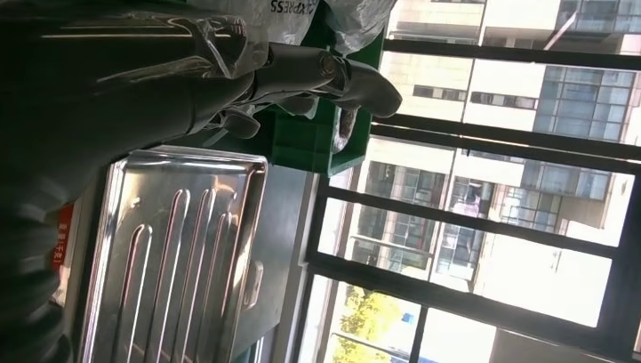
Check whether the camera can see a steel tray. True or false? True.
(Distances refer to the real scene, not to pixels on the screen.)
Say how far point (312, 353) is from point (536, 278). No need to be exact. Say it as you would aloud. One hundred forty centimetres.
